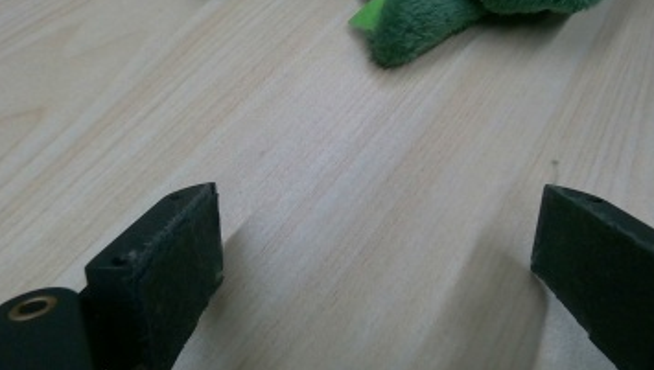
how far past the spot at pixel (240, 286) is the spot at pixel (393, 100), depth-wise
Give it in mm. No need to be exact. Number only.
24
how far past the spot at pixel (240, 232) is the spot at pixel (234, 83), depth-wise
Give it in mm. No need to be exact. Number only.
22
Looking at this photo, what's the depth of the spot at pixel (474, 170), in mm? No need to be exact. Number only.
116
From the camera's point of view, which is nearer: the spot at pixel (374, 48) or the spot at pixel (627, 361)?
spot at pixel (627, 361)
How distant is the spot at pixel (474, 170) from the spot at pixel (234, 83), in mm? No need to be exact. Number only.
80
